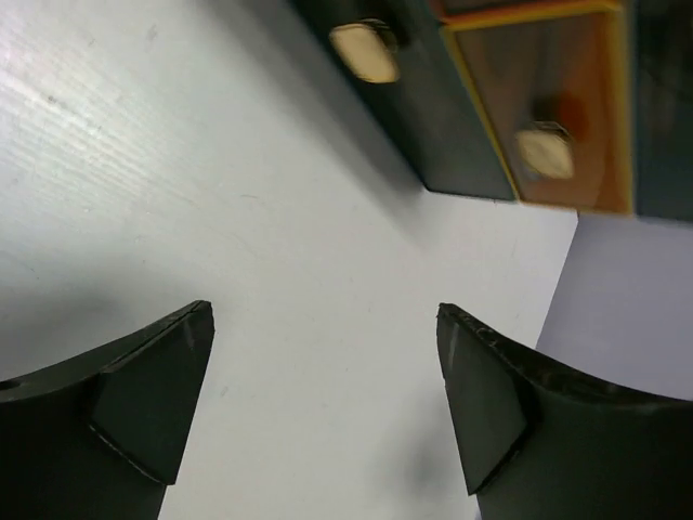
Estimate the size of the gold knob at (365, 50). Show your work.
Actual span ≈ 3.2 cm
Opposite edges: (358, 22), (374, 83)
Span in the image = √((374 - 358)² + (83 - 22)²) = 63 px
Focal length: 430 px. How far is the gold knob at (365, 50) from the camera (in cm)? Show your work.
Distance from the camera = focal length · actual span / span in the image = 430 · 3.2 / 63 = 21.8 cm
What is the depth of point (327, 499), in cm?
35.9
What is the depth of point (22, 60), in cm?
15.5
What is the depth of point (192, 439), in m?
0.244
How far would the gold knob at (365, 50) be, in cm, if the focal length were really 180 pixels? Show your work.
Distance from the camera = focal length · actual span / span in the image = 180 · 3.2 / 63 = 9.1 cm
